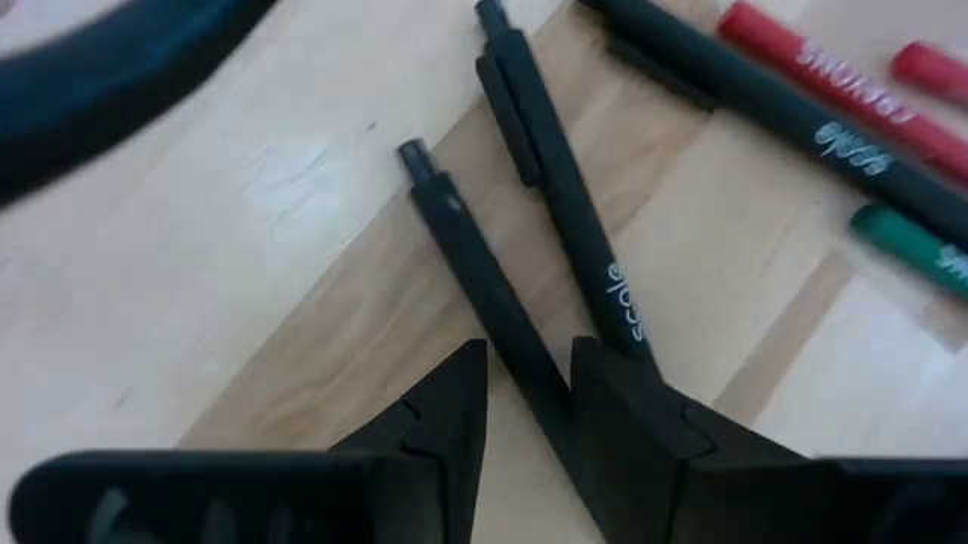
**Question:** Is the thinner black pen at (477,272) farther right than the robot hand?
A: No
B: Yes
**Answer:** A

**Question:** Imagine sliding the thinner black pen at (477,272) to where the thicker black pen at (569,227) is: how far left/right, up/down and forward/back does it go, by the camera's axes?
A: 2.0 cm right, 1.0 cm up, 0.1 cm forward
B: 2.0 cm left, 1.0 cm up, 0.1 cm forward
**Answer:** A

